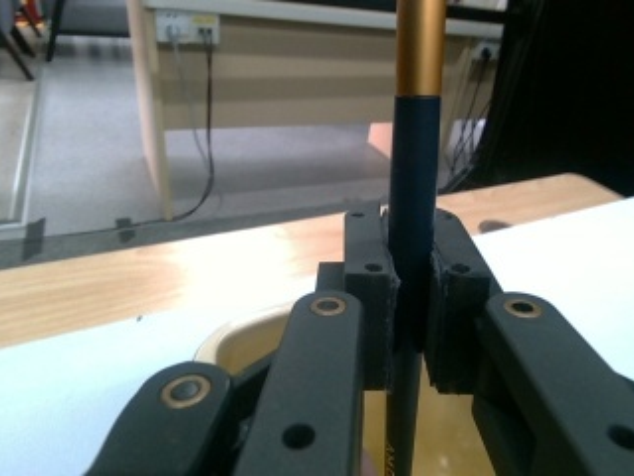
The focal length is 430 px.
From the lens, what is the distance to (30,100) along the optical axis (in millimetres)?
2467

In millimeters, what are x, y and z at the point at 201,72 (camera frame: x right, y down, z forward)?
(-353, -509, 1355)

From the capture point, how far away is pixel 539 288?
0.334 metres

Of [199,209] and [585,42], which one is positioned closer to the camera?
[585,42]

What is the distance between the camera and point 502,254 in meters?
0.368

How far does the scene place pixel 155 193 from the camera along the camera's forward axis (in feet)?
5.753

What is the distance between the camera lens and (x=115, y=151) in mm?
2036

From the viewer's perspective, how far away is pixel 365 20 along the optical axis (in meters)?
1.398

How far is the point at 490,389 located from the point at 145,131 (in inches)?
70.97

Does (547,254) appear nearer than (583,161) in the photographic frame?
Yes

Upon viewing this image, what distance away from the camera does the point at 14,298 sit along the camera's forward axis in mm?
304

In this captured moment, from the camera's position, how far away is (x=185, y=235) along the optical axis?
1544 millimetres

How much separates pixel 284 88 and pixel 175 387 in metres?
1.532

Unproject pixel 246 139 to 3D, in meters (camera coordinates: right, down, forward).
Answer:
(-0.355, -0.504, 2.250)

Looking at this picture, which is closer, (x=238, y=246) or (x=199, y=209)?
(x=238, y=246)

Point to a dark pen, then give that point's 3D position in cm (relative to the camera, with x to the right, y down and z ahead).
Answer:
(417, 199), at (2.1, -0.8, 8.6)

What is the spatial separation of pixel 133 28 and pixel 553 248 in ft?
5.002

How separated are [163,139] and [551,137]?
4.015 ft
